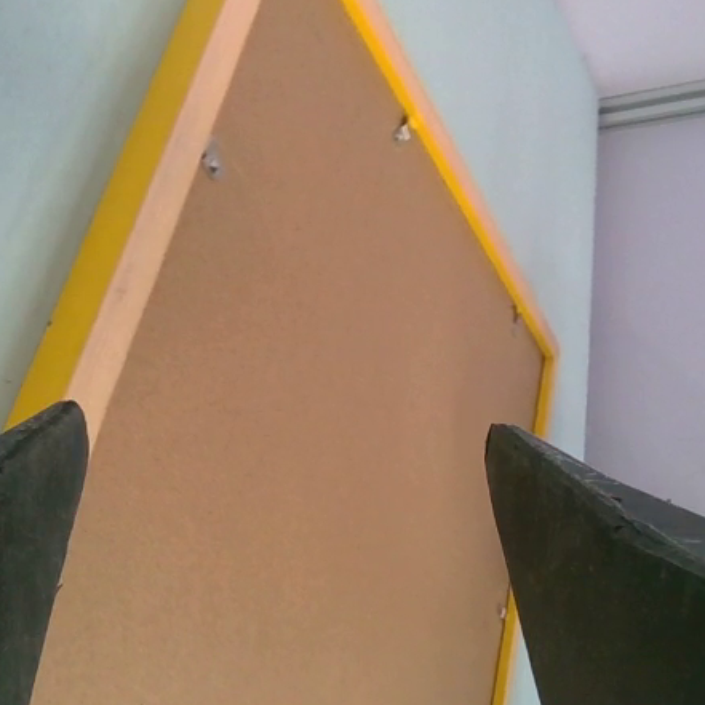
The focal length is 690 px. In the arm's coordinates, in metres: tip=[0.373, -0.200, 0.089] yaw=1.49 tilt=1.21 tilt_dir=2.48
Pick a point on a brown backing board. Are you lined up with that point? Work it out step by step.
Brown backing board: pixel (282, 597)
Going straight down, the gripper lands at: (58, 428)
Error right in the image ≈ 0.107 m
Error up in the image ≈ -0.077 m
Image right, in the arm's axes = (cos(yaw), sin(yaw)) = (cos(1.49), sin(1.49)) = (0.081, 0.997)
Image up, in the arm's axes = (-sin(yaw), cos(yaw)) = (-0.997, 0.081)
Move = error right × image right + error up × image up = 0.107 × (0.081, 0.997) + (-0.077) × (-0.997, 0.081) = (0.085, 0.100) m
Target = tip + move = (0.373, -0.200) + (0.085, 0.100) = (0.458, -0.100) m
Distance to move = √(0.085² + 0.100²) = 0.131 m
Lined up (within 0.02 m)? 0.131 ≥ 0.02, so no
